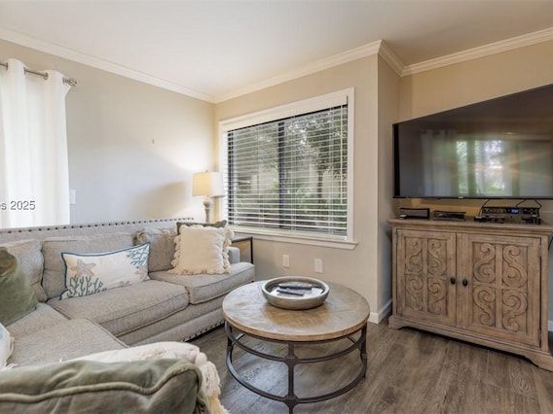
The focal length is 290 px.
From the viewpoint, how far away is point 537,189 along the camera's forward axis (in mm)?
2015

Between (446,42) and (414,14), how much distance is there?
59cm

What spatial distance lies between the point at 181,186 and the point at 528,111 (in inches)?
127

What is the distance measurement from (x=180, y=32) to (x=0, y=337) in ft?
7.41

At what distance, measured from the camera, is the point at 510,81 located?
252 centimetres

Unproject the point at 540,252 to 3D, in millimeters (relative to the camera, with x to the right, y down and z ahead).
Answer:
(1712, 294, 1944)

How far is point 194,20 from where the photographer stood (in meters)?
2.17

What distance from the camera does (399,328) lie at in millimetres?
2501

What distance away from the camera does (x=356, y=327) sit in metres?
1.51

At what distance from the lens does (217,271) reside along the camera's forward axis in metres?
2.45

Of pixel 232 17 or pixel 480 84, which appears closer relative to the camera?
pixel 232 17

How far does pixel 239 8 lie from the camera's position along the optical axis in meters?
2.02

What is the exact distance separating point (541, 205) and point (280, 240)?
7.43 ft

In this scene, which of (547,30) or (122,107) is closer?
(547,30)

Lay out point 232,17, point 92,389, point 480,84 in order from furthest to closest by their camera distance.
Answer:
point 480,84 > point 232,17 > point 92,389

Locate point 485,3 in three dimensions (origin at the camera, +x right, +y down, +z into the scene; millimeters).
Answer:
(1407, -1378, 2016)

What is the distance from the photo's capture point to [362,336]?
68.1 inches

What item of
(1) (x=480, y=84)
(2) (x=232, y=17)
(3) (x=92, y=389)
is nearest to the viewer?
(3) (x=92, y=389)

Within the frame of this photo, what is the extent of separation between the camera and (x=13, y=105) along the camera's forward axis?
2204mm

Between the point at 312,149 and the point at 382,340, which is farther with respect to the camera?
the point at 312,149

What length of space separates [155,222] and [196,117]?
56.5 inches

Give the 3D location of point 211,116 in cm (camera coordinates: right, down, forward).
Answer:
(-85, -119, 382)

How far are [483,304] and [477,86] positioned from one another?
188cm
